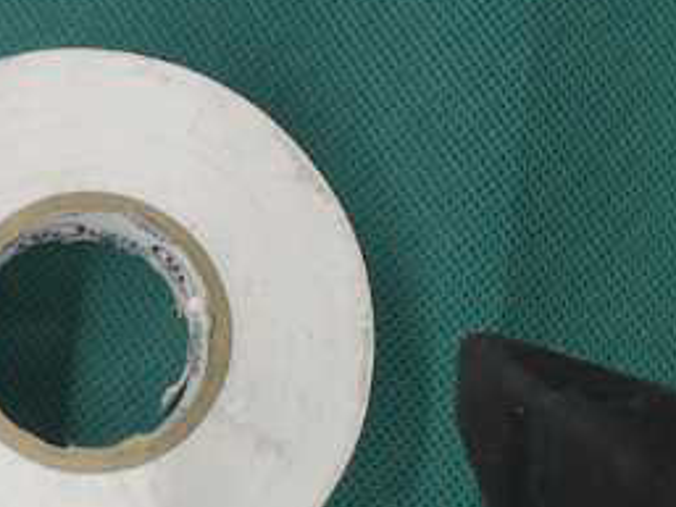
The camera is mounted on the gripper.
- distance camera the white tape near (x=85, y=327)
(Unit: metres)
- Somewhere near 0.236 m.
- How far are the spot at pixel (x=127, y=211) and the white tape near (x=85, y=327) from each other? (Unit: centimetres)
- That's roughly 2.3 cm.
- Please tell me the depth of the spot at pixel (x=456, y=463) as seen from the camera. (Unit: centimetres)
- Estimated at 24.5 cm.
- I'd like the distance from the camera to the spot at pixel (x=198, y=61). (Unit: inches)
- 9.7 in from the camera.
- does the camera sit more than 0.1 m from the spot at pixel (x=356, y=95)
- Yes.
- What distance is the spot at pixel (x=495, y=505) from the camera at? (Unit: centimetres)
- Close to 14.8 cm.
